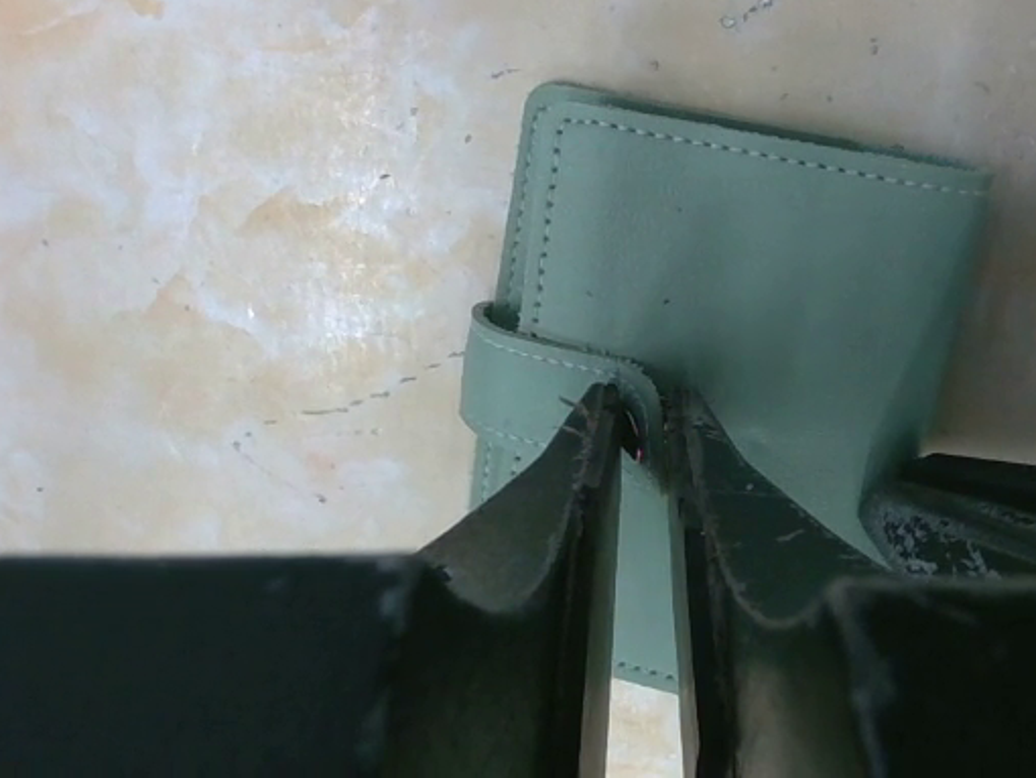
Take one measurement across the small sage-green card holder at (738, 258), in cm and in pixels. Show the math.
True size: about 7.9 cm
Opposite edges: (497, 289), (939, 378)
Apparent size = sqrt((939 - 497)^2 + (378 - 289)^2) = 451 px
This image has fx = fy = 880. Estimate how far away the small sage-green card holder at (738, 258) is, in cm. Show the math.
Distance from the camera = focal length * true size / apparent size = 880 * 7.9 / 451 = 15.4 cm
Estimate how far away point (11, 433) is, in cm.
19.6
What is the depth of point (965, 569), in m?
0.13
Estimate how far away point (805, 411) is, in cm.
14.9
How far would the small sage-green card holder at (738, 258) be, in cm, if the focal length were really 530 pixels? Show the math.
Distance from the camera = focal length * true size / apparent size = 530 * 7.9 / 451 = 9.3 cm
